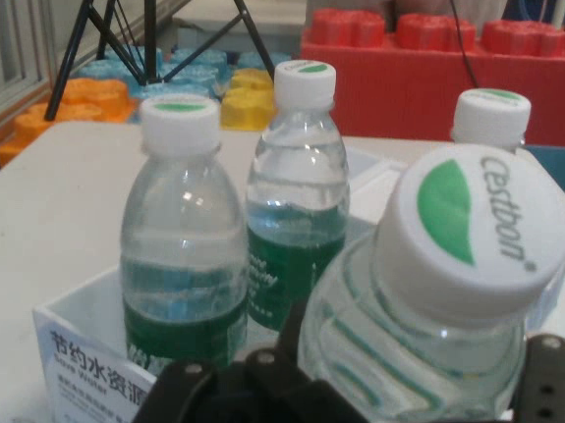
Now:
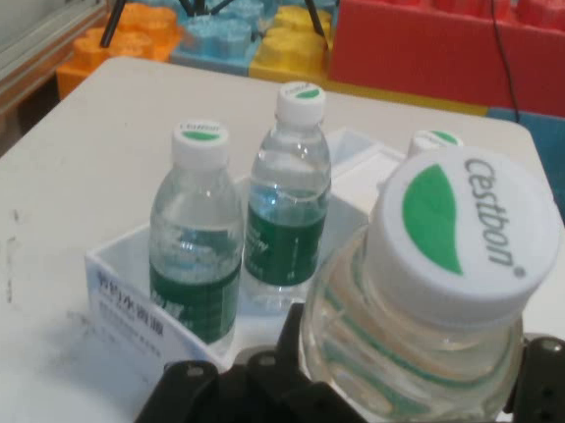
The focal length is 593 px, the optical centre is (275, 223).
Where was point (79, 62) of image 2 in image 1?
[22, 140]
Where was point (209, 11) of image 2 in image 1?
[162, 79]
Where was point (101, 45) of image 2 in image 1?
[46, 119]
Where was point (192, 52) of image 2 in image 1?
hidden
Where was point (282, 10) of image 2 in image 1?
[238, 72]
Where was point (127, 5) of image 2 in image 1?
[72, 80]
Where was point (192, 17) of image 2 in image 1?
[144, 85]
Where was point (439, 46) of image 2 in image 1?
[409, 85]
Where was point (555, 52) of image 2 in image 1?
[529, 78]
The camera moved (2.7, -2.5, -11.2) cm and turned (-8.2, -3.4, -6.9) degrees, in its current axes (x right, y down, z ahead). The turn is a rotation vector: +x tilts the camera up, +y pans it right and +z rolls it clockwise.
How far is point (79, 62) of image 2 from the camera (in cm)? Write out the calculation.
Same point in image 1: (22, 140)
Lens distortion: small
Without the rotation = (22, 140) rotated by (8.2, 3.4, 6.9) degrees = (72, 26)
Parallax in y = 26 − 62 = -36 px
Pixels from centre = 26 − 223 = -197 px
Depth = (focal length × move down − pixels from centre × move ahead) / parallax = (593 × (-2.5) − (-197) × (-11.2)) / (-36) = (-1482.5 − 2206.4) / (-36) = -3688.9 / (-36) = 102.5 cm
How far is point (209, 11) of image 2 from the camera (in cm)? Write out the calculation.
Same point in image 1: (162, 79)
Lens distortion: small
Without the rotation = (162, 79) rotated by (8.2, 3.4, 6.9) degrees = (218, -24)
Parallax in y = -24 − 11 = -35 px
Pixels from centre = -24 − 223 = -247 px
Depth = (focal length × move down − pixels from centre × move ahead) / parallax = (593 × (-2.5) − (-247) × (-11.2)) / (-35) = (-1482.5 − 2766.4) / (-35) = -4248.9 / (-35) = 121.4 cm
